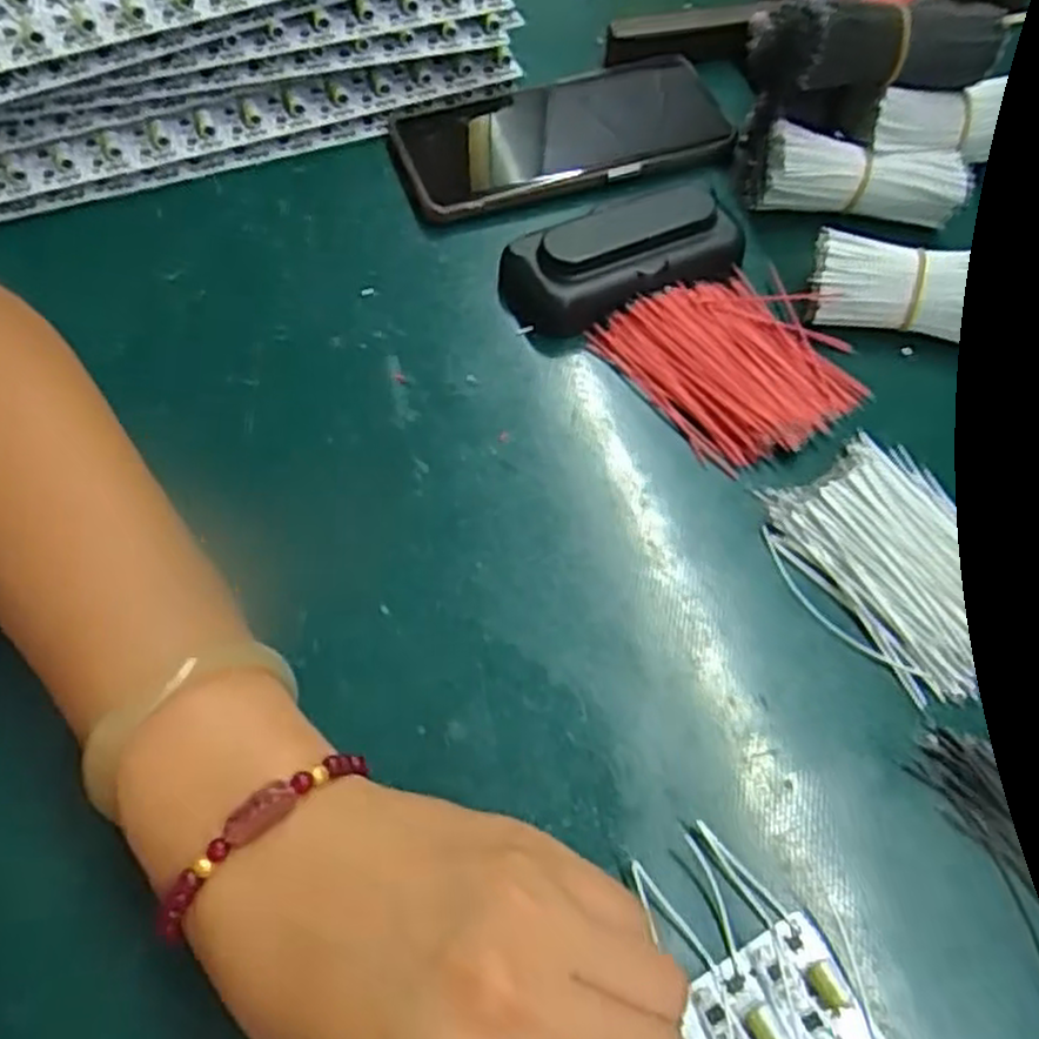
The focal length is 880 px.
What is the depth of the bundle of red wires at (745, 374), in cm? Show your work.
Edges: (671, 288), (797, 451)
Actual span ~ 8.7 cm
Span in pixels = sqrt((797 - 671)**2 + (451 - 288)**2) = 206 px
Distance from the camera = focal length * actual span / span in pixels = 880 * 8.7 / 206 = 37.2 cm
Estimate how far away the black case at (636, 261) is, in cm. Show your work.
Edges: (501, 304), (734, 217)
Actual span ~ 11.0 cm
Span in pixels = sqrt((734 - 501)**2 + (304 - 217)**2) = 249 px
Distance from the camera = focal length * actual span / span in pixels = 880 * 11.0 / 249 = 38.9 cm
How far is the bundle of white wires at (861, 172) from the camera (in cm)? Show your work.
Edges: (764, 162), (967, 201)
Actual span ~ 9.5 cm
Span in pixels = sqrt((967 - 764)**2 + (201 - 162)**2) = 207 px
Distance from the camera = focal length * actual span / span in pixels = 880 * 9.5 / 207 = 40.4 cm
